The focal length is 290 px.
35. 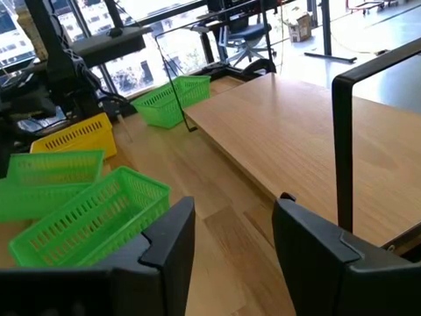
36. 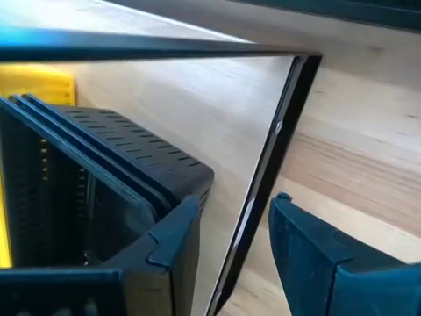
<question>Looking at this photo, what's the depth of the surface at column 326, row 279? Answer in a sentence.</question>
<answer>The distance between the lens and the surface at column 326, row 279 is 2.5 in.</answer>
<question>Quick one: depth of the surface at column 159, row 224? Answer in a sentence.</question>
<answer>The surface at column 159, row 224 lies at roughly 3.1 in from the camera.</answer>
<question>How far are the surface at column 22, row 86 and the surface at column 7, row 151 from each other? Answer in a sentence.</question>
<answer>A string stretched from the surface at column 22, row 86 to the surface at column 7, row 151 would measure 1.7 in.</answer>
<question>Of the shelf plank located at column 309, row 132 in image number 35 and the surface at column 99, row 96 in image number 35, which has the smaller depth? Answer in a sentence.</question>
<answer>Comparing the shelf plank located at column 309, row 132 in image number 35 with the surface at column 99, row 96 in image number 35, the nearer to the camera is the shelf plank located at column 309, row 132 in image number 35.</answer>
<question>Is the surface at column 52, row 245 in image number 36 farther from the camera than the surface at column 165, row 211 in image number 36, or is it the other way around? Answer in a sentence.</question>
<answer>Of the surface at column 52, row 245 in image number 36 and the surface at column 165, row 211 in image number 36, the one with the larger depth is the surface at column 52, row 245 in image number 36.</answer>
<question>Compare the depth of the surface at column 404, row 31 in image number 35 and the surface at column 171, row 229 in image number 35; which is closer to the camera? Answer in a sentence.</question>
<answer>Of the surface at column 171, row 229 in image number 35 and the surface at column 404, row 31 in image number 35, the one nearer the lens is the surface at column 171, row 229 in image number 35.</answer>
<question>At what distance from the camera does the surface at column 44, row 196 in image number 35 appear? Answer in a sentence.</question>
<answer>The depth of the surface at column 44, row 196 in image number 35 is 14.5 in.</answer>
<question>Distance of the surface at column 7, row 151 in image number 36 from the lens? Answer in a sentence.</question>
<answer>The scene depth at the surface at column 7, row 151 in image number 36 is 6.1 in.</answer>
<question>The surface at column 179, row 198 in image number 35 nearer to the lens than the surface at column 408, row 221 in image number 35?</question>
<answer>No</answer>
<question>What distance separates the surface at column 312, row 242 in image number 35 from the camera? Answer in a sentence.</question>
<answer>The surface at column 312, row 242 in image number 35 sits 2.9 in from the camera.</answer>
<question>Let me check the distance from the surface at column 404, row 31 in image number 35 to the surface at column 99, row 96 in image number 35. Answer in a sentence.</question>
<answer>The real-world distance between the surface at column 404, row 31 in image number 35 and the surface at column 99, row 96 in image number 35 is approximately 140.8 in.</answer>
